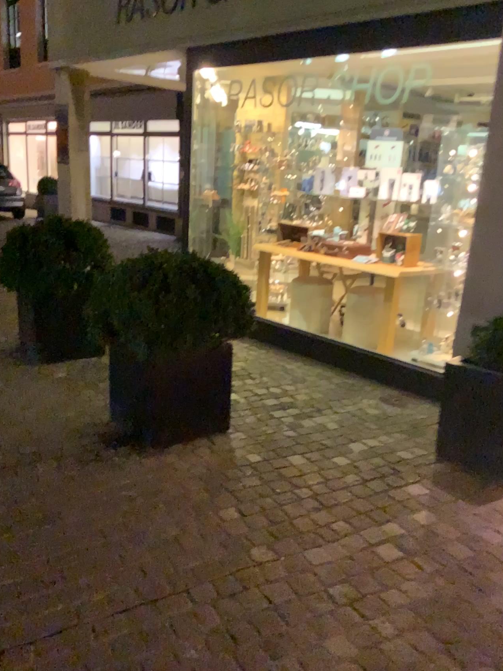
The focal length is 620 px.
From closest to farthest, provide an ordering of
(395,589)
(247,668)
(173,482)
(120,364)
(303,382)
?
1. (247,668)
2. (395,589)
3. (173,482)
4. (120,364)
5. (303,382)

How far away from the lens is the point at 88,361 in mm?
4646

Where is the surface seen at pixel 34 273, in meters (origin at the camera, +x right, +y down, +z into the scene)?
(-1.50, -0.43, 4.34)

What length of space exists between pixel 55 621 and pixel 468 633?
1.31m

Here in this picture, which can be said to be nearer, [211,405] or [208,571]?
[208,571]

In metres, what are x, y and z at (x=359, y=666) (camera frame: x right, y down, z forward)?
(0.32, 0.97, 1.82)

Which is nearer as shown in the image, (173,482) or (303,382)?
(173,482)

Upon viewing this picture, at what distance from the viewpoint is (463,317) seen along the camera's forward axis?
3.74 m

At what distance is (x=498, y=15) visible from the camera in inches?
136

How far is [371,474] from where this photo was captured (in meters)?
3.04

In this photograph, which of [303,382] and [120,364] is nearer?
[120,364]

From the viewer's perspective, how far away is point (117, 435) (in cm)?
325

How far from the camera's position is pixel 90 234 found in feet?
14.9

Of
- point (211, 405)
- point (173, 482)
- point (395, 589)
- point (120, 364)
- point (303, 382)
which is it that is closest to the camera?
point (395, 589)

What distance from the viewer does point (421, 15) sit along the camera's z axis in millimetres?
3792

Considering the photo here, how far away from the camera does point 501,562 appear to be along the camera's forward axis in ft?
7.67

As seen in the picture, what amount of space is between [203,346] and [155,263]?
48 cm

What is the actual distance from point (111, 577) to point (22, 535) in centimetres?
47

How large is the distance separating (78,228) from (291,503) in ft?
8.87

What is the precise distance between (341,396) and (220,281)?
1397 mm

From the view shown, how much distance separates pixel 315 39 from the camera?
438 centimetres

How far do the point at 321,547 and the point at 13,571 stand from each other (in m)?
1.13

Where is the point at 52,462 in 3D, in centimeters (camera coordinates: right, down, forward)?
(-97, 62, 305)
